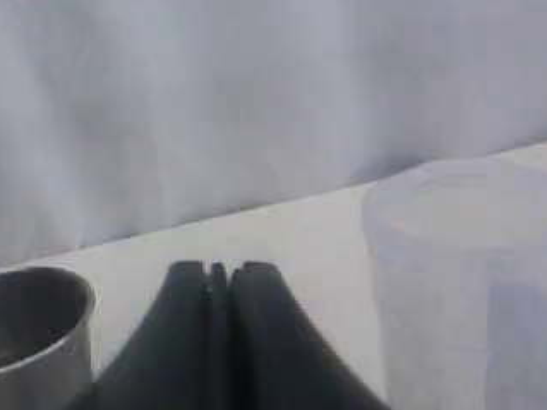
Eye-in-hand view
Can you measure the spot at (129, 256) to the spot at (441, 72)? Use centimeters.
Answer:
31.6 cm.
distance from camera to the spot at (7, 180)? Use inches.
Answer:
25.8 in.
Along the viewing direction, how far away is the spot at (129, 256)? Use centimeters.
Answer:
67.0 cm.
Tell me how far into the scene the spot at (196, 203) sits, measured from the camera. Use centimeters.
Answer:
71.5 cm.
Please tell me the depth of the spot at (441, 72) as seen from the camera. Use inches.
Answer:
29.4 in.
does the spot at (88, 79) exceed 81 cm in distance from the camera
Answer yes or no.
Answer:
No.
